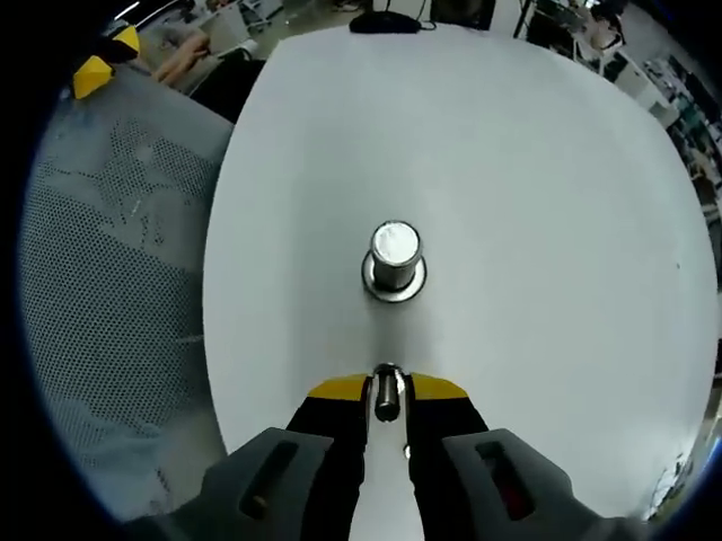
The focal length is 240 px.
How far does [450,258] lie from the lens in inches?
6.00

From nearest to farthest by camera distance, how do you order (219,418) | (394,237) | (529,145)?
(394,237)
(219,418)
(529,145)

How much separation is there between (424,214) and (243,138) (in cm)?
19.6

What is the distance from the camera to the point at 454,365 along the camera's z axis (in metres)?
0.138

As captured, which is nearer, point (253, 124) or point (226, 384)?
point (226, 384)

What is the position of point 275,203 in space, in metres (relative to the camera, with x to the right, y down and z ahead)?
(-0.077, -0.052, 0.167)

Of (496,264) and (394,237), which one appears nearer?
(394,237)

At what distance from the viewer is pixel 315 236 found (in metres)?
0.159

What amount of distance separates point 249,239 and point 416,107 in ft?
0.612

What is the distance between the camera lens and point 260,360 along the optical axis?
143 mm

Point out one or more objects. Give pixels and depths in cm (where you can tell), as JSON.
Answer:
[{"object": "white desk", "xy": [542, 203], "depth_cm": 15.9}, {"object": "threaded stud", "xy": [394, 260], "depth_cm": 8.5}, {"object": "mesh chair", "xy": [124, 282]}, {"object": "washer", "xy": [387, 390]}]

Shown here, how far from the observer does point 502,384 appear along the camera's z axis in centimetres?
13.3

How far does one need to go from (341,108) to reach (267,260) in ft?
0.509

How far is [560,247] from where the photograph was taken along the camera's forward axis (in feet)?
0.495

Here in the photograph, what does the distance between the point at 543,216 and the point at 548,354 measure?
10.8cm

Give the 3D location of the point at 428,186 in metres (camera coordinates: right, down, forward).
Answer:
(0.037, -0.061, 0.164)

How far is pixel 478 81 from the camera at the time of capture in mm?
195

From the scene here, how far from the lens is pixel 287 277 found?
15.4 cm
